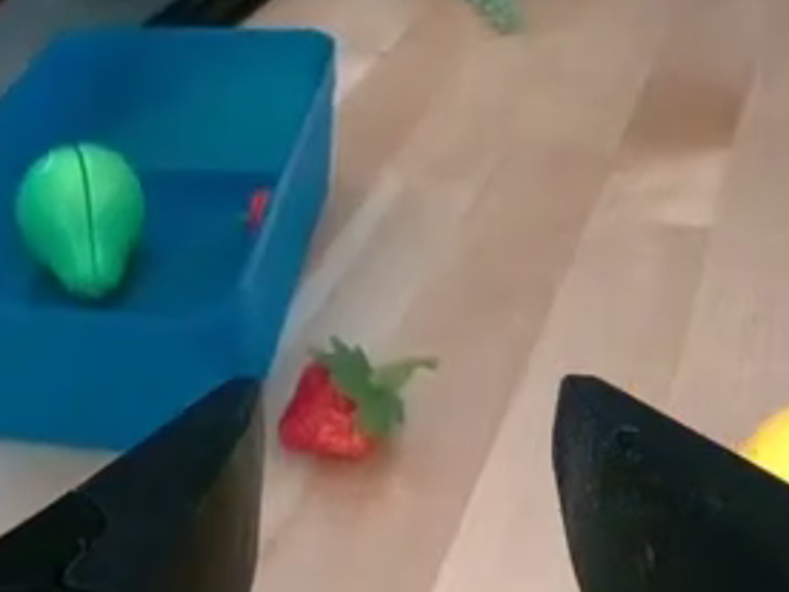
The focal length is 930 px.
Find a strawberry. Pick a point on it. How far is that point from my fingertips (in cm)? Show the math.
Where the fingertips would meet: pixel (417, 425), depth ≈ 11.0 cm
Strawberry: pixel (344, 410), depth ≈ 27.5 cm
Ahead = object depth − fingertip depth = 27.5 − 11.0 = 16.5 cm
Right of the fingertips ≈ -0.6 cm
Down from the fingertips ≈ 2.4 cm
Total distance = √(ahead² + right² + down²) = √(16.5² + (-0.6)² + 2.4²) = 16.7 cm
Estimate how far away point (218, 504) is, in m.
0.081
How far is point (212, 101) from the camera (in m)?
0.409
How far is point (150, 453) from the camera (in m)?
0.084
